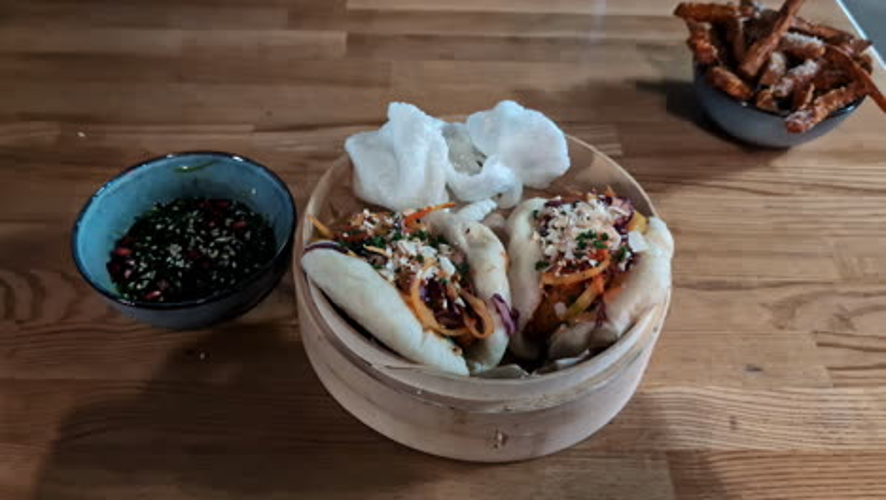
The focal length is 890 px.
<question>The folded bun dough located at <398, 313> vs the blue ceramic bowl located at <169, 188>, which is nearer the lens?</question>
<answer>the folded bun dough</answer>
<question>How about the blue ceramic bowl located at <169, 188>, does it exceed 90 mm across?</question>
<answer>yep</answer>
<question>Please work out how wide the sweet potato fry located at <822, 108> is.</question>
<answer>around 13 mm</answer>
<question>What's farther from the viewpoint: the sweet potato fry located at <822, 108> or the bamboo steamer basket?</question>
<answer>the sweet potato fry</answer>
